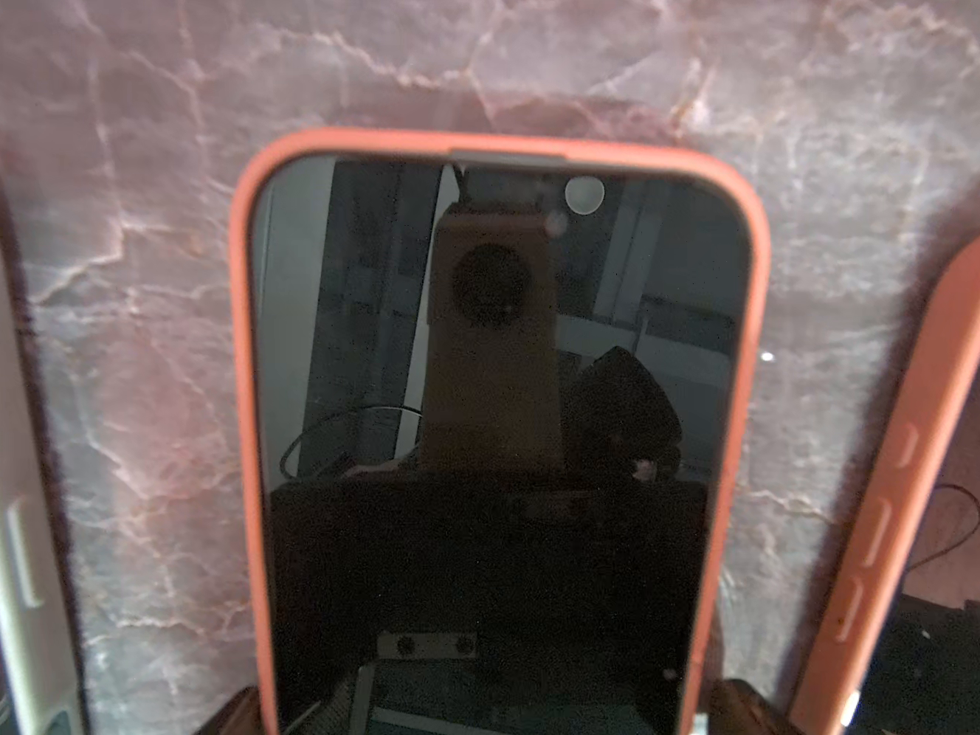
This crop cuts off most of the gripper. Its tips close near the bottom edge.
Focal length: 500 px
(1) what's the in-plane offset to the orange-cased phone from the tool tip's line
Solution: 0 mm to the right and 49 mm up
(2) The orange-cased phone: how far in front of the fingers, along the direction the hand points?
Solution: 7 mm
